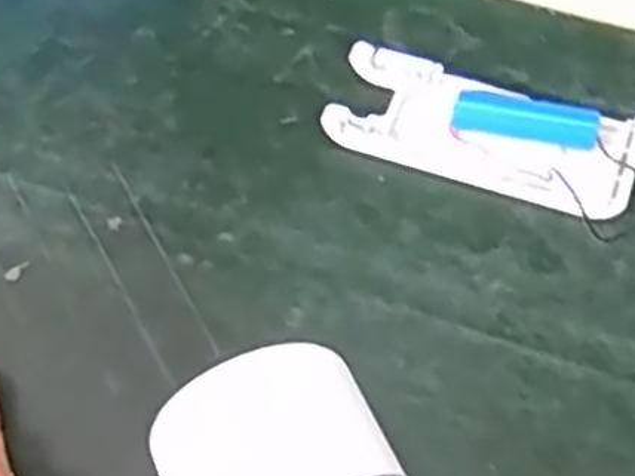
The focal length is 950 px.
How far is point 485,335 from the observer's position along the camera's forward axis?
30.6 centimetres

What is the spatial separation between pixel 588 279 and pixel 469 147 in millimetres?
62

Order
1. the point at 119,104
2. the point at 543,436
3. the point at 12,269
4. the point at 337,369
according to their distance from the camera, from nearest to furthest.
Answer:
1. the point at 337,369
2. the point at 543,436
3. the point at 12,269
4. the point at 119,104

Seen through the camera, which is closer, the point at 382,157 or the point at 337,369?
the point at 337,369

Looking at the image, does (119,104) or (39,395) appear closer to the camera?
(39,395)

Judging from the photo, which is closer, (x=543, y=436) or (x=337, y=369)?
(x=337, y=369)

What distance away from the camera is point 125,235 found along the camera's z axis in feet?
1.076

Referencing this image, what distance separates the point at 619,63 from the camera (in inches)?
13.98

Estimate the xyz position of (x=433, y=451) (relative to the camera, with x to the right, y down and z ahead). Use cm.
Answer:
(3.5, 6.5, 28.5)

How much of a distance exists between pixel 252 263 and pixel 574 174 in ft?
0.371

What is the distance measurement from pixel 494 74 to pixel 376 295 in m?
0.102

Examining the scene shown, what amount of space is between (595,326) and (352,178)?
0.315 ft

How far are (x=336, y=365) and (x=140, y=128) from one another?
0.458 ft

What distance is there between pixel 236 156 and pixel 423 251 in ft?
0.248

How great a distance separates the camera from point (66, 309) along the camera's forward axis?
31.3cm

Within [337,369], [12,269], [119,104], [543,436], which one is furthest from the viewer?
[119,104]

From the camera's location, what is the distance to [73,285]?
1.039 feet

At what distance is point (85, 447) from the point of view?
0.293m

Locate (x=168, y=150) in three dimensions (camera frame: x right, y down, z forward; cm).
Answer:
(-5.3, -3.1, 34.2)

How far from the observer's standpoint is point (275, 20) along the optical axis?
370 millimetres

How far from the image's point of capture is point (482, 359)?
11.90 inches

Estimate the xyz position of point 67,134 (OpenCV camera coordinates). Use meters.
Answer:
(-0.091, -0.038, 0.346)

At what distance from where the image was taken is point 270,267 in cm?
31.8
